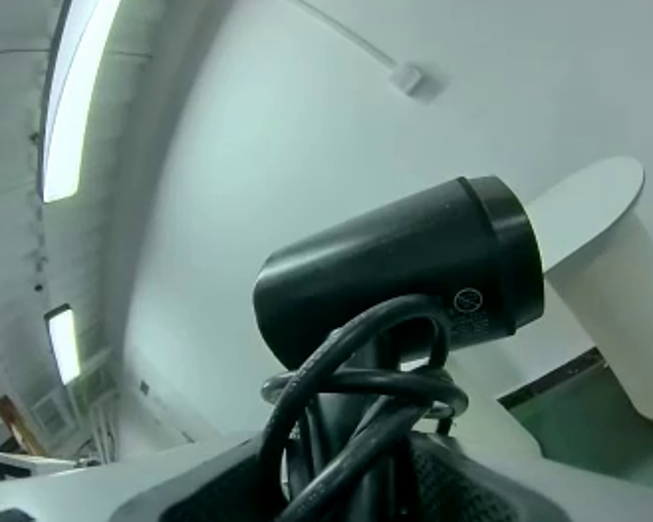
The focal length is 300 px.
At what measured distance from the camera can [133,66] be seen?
4.505 ft

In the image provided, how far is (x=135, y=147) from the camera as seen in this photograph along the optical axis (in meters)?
1.686

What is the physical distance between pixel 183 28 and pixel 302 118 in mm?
864

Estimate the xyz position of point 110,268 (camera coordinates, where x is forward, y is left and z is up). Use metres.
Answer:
(2.384, 1.930, -0.037)

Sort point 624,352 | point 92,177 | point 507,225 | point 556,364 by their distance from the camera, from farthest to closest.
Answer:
point 92,177
point 556,364
point 624,352
point 507,225

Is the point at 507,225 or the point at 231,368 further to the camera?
the point at 231,368

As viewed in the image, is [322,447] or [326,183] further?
[326,183]

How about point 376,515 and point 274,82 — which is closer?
point 376,515

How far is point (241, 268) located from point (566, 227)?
148.0 centimetres

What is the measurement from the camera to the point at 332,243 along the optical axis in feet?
0.413

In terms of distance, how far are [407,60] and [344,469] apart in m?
1.183

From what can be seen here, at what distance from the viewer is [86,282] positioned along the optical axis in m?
2.291

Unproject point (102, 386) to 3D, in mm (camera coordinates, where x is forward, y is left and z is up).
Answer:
(3491, 3196, -1682)

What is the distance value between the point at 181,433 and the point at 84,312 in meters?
1.873

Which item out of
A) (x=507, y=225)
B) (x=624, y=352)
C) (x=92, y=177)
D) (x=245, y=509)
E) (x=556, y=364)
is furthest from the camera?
(x=92, y=177)

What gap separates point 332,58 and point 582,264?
1.077 meters

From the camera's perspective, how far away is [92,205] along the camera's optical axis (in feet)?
6.032

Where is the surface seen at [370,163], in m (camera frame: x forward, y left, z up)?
(1.132, -0.165, 0.378)

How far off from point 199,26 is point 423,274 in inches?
68.03

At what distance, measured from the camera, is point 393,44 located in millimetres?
935

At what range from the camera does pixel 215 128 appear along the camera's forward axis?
1.386 meters

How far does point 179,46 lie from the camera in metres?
1.308

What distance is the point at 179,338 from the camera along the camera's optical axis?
2.232 metres
